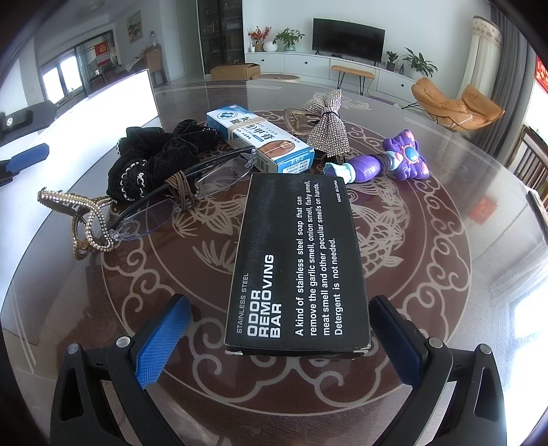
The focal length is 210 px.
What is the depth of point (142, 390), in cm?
4.1
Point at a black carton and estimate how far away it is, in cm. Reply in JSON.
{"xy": [295, 261], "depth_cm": 9.2}
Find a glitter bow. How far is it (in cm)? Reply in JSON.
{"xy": [327, 124], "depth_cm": 16.0}
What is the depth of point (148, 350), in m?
0.061
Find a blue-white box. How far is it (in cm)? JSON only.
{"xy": [260, 141], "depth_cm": 17.1}
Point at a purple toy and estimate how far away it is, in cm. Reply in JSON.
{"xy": [387, 163], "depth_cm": 16.1}
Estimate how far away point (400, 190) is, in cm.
17.3
